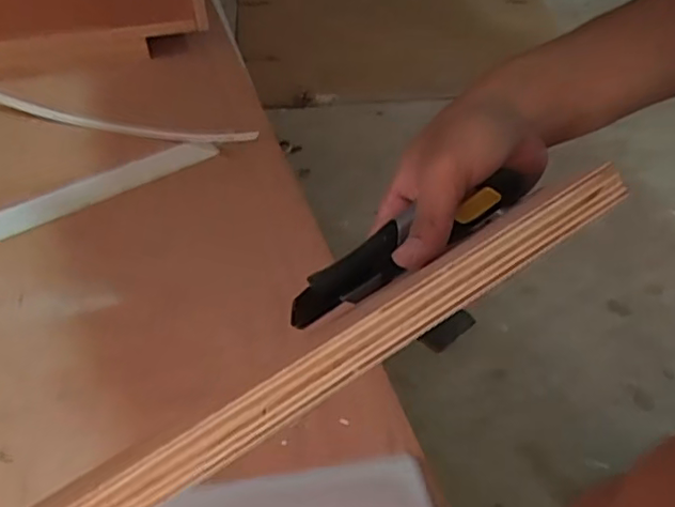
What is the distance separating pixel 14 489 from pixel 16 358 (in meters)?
0.140

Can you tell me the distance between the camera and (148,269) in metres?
0.737

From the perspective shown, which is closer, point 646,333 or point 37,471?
point 37,471

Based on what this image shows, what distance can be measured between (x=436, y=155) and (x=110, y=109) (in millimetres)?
912

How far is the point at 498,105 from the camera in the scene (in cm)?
36.4

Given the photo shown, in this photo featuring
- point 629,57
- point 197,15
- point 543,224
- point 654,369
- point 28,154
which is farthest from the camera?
point 197,15

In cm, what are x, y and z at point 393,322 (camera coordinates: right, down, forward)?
(2.6, 3.1, 28.6)

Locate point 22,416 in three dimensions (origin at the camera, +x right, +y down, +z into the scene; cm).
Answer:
(-28.1, 14.7, 62.1)

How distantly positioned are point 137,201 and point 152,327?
20.7 cm

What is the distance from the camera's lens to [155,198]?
82.9cm

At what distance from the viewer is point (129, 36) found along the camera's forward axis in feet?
3.505

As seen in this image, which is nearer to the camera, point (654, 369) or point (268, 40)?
point (654, 369)

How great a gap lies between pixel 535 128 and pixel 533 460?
1.504 ft

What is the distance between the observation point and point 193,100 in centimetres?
113.7

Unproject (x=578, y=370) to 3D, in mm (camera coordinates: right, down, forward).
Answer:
(307, 149, 784)

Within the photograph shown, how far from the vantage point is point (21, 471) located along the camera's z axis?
58.5 cm

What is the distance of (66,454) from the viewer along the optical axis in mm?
590

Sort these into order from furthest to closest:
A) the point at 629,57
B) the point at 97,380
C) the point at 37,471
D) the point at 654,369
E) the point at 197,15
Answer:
the point at 197,15 > the point at 654,369 > the point at 97,380 > the point at 37,471 > the point at 629,57

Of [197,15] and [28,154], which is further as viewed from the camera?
[197,15]

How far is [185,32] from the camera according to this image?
42.16 inches

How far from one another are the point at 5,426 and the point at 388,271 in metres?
0.433

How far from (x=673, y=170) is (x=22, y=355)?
39.00 inches

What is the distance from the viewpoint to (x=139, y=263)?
74.3cm
